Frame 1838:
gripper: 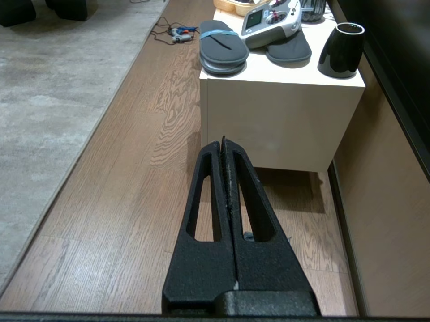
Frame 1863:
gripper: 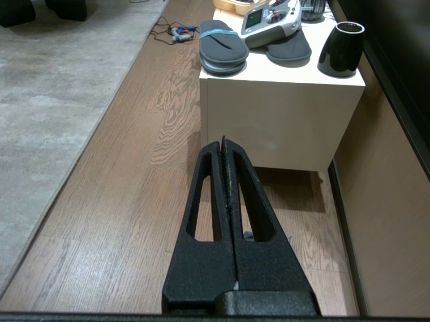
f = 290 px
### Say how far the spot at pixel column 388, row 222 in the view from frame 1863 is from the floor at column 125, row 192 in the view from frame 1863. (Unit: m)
0.726 m

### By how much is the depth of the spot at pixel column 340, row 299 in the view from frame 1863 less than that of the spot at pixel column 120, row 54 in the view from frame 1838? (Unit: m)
0.810 m

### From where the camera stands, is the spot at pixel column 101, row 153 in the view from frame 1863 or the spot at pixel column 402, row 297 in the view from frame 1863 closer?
the spot at pixel column 402, row 297 in the view from frame 1863

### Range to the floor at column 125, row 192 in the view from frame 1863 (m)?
0.927 m

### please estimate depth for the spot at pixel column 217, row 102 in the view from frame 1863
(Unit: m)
0.720 m

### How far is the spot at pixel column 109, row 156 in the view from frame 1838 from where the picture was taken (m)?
1.033 m

